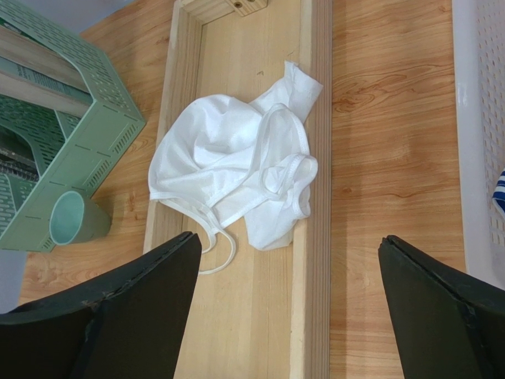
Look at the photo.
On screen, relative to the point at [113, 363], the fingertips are higher.
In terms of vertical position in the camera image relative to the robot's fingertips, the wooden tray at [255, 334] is further down.
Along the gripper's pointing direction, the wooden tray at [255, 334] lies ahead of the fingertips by 5 centimeters.
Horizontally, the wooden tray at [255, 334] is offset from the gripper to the left.
